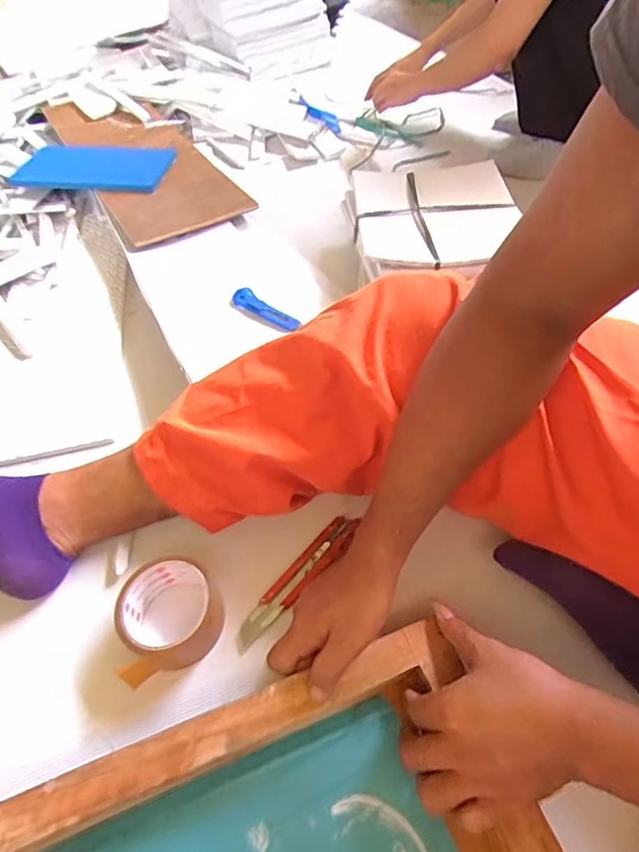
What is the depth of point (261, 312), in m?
0.703
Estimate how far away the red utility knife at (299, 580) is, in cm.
51.4
